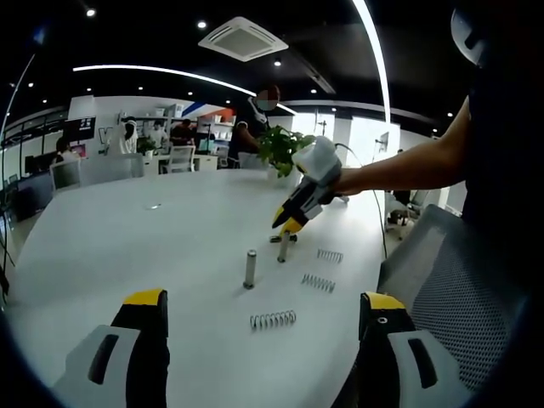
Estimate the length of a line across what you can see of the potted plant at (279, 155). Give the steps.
Real span: about 27.5 cm
Edge pixels: (270, 178), (290, 131)
Apparent span = sqrt((290 - 270)^2 + (178 - 131)^2) = 51 px
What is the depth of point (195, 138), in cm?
369.9
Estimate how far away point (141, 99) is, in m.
3.143
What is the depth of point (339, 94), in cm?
381.0
